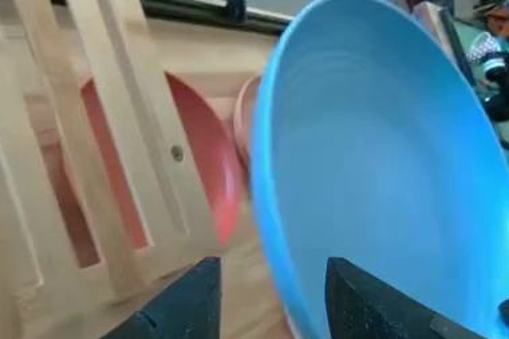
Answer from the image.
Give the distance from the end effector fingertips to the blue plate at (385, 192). roughly 4.9 in
